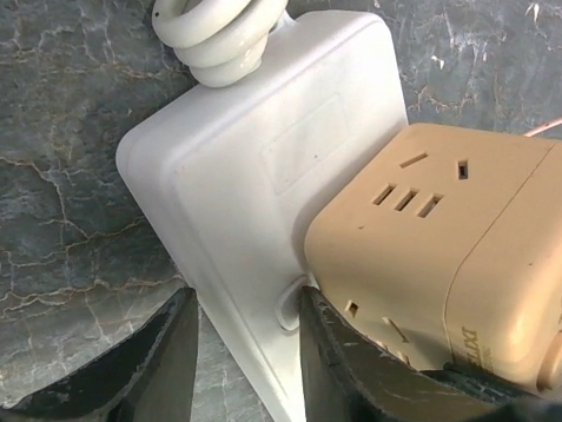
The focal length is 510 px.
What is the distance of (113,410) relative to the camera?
65mm

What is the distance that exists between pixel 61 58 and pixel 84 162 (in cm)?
2.5

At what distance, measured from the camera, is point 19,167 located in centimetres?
11.6

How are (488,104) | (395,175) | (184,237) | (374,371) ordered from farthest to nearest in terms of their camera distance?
(488,104) → (395,175) → (184,237) → (374,371)

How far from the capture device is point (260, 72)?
12.4cm

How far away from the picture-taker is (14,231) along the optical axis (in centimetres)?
11.9

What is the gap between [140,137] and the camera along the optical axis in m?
0.120

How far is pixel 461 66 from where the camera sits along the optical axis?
22.0cm

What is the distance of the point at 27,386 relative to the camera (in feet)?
0.431

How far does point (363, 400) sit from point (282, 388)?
84mm

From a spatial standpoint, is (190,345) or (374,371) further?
(190,345)

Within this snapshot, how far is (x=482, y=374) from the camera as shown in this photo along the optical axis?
0.356ft

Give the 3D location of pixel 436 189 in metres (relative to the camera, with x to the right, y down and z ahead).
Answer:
(0.038, -0.005, 0.128)

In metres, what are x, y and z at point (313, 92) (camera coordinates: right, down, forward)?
(0.008, -0.029, 0.128)

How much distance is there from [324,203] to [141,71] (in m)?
0.059

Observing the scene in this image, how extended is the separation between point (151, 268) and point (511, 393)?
9.8 centimetres

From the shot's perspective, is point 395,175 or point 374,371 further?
point 395,175

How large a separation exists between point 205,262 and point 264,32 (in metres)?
0.055

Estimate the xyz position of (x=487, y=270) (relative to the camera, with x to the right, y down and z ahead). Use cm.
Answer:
(4.2, 1.2, 10.5)

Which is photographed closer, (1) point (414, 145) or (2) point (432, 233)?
(2) point (432, 233)

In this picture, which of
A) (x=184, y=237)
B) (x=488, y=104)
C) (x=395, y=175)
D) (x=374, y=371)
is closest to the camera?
(x=374, y=371)

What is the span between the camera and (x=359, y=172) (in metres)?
0.143

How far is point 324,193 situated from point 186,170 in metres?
0.043
